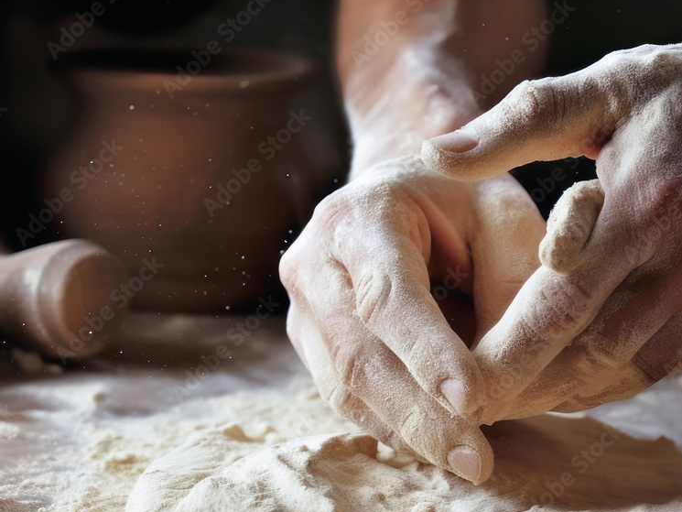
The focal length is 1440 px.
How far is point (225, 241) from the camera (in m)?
0.949
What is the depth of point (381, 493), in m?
0.598
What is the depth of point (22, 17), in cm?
106.3
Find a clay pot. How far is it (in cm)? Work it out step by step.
Position in the image: (184, 170)
Edge pixels: (147, 51), (226, 306)
Span in the image = √((226 − 147)² + (306 − 51)²) = 267 px
Actual span ≈ 17.4 cm
Distance = focal length × actual span / span in the image = 1440 × 17.4 / 267 = 93.8 cm
